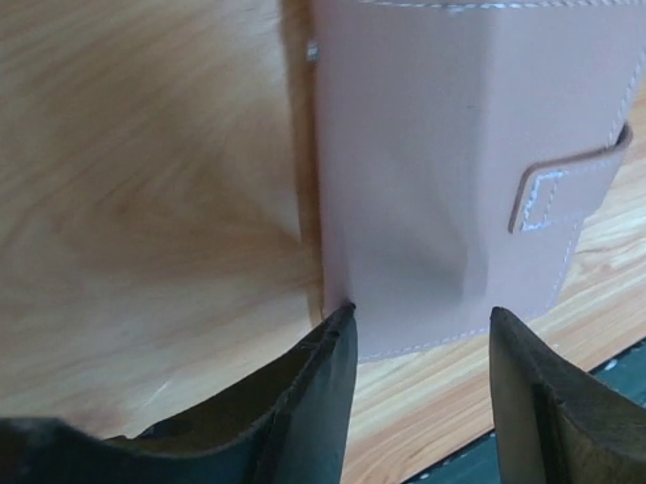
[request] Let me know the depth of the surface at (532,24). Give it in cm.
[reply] 10.1cm
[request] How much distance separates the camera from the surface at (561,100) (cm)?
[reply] 11.5cm
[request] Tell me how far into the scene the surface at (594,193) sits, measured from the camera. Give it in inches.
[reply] 5.5in
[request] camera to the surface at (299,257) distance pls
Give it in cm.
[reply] 14.4cm
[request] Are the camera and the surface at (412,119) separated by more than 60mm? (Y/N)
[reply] Y
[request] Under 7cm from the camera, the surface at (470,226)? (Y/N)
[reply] N
